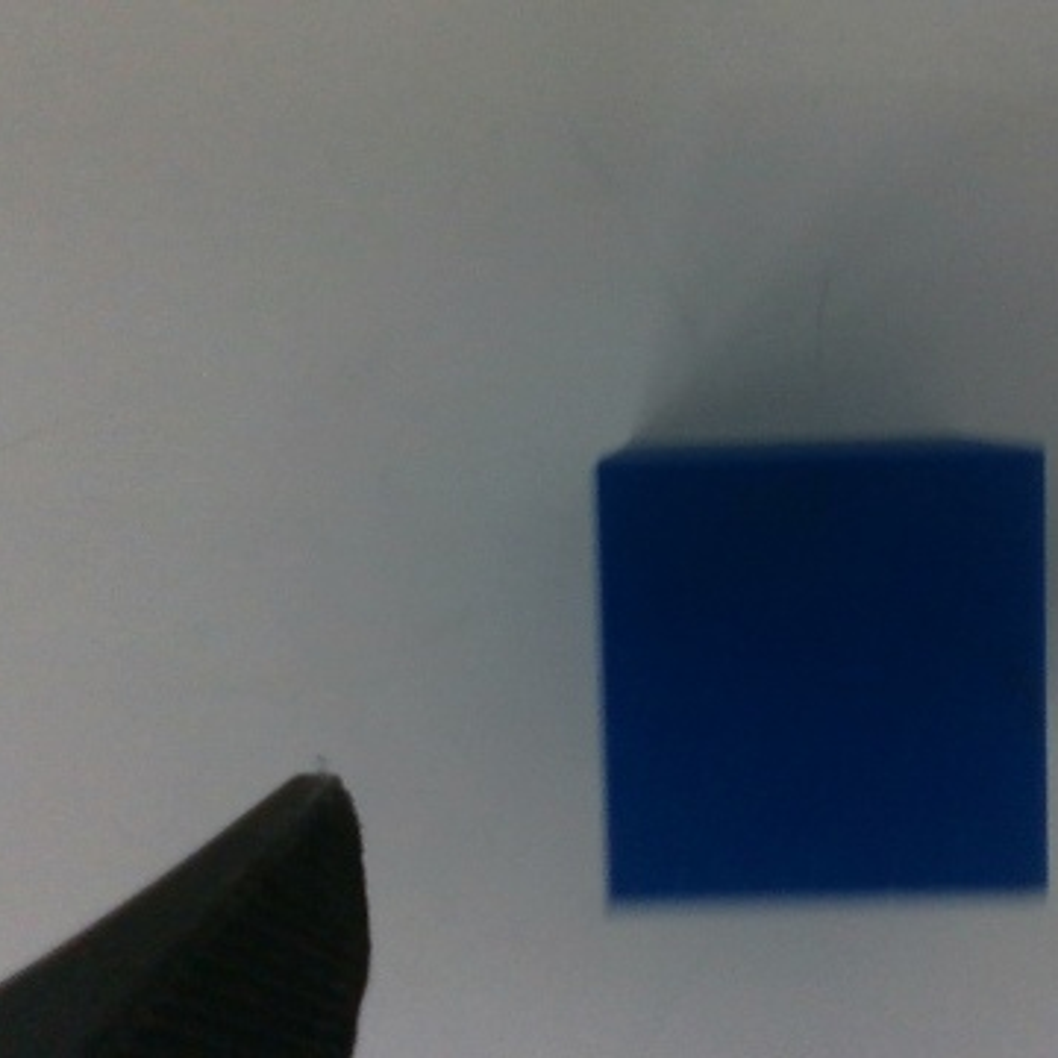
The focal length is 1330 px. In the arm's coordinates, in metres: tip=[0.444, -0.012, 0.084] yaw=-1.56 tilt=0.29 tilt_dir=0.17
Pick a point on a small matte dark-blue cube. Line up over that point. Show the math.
Small matte dark-blue cube: at (818, 568)
Where the gripper would land: (770, 797)
Error right in the picture ≈ 0.004 m
Error up in the picture ≈ 0.025 m
Picture right, in the arm's axes = (cos(yaw), sin(yaw)) = (cos(-1.56), sin(-1.56)) = (0.011, -1.000)
Picture up, in the arm's axes = (-sin(yaw), cos(yaw)) = (1.000, 0.011)
Move = error right * picture right + error up * picture up = 0.004 * (0.011, -1.000) + 0.025 * (1.000, 0.011) = (0.025, -0.004) m
Target = tip + move = (0.444, -0.012) + (0.025, -0.004) = (0.469, -0.016) m
Distance to move = sqrt(0.025^2 + (-0.004)^2) = 0.025 m
Lined up before the move (within 0.02 m)? 0.025 >= 0.02, so no
